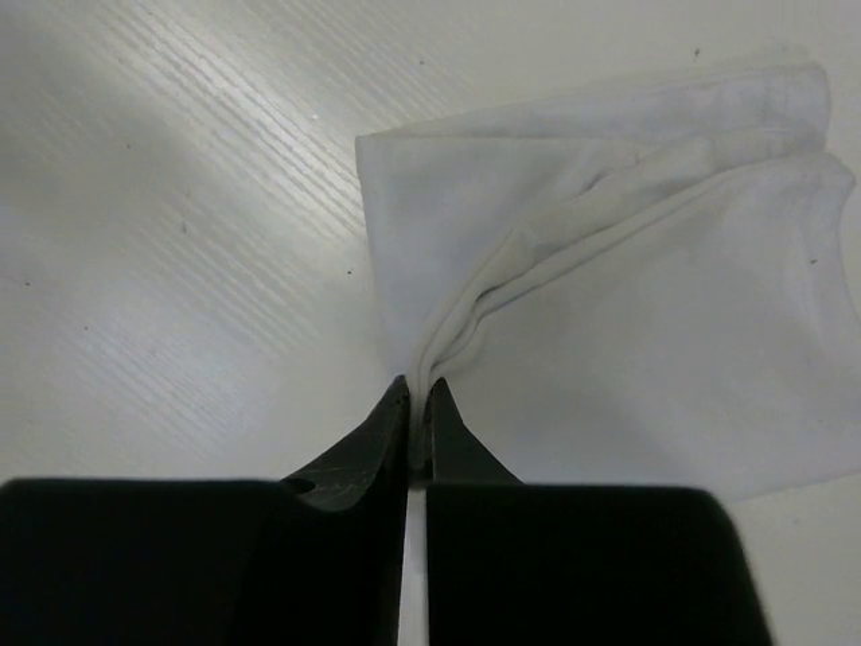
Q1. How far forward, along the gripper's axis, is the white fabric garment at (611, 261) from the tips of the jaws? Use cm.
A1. Around 7.5cm

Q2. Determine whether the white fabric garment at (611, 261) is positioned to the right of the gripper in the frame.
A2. Yes

